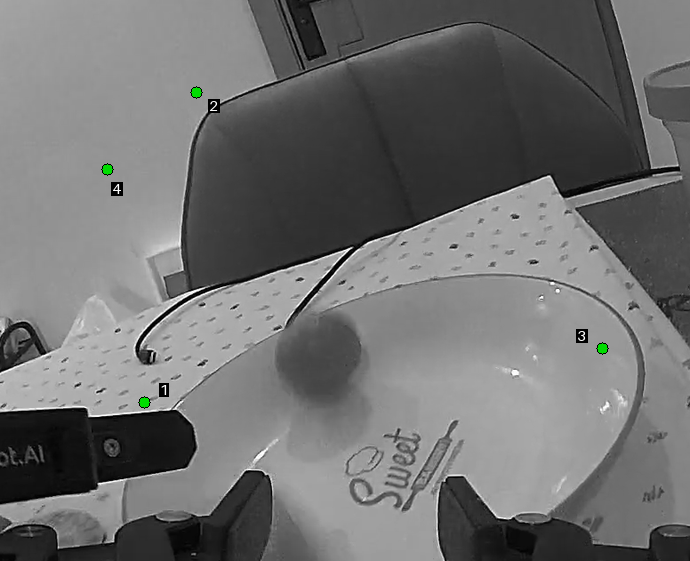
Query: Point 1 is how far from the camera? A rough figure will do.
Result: It's roughly 42 cm from the lens.
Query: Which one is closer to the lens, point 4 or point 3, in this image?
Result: Point 3 is closest.
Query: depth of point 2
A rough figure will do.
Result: 169 cm from the camera.
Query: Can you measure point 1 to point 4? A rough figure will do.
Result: About 151 cm apart.
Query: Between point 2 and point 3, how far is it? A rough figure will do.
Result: Roughly 162 cm.
